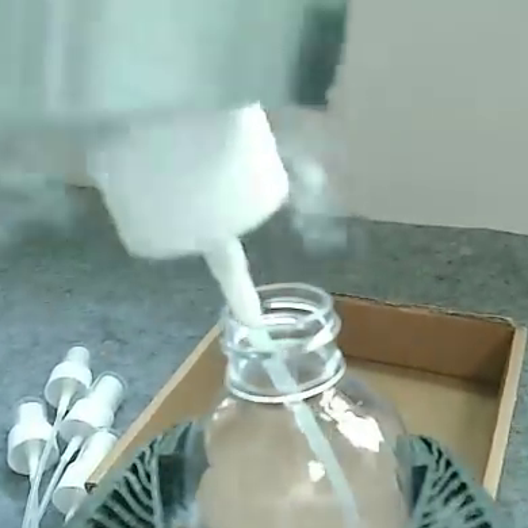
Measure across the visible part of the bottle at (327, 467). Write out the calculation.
Real span ≈ 3.7 cm
Endpoints: (187, 467), (405, 467)
Span in pixels = 405 - 187 = 218 px
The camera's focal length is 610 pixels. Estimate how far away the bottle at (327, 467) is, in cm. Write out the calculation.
Distance = focal length × real span / span in pixels = 610 × 3.7 / 218 = 10.4 cm
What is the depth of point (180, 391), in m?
0.286
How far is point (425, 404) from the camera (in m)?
0.314
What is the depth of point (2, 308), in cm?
42.3
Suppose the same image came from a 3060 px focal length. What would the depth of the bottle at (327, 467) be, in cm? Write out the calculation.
Distance = focal length × real span / span in pixels = 3060 × 3.7 / 218 = 51.9 cm
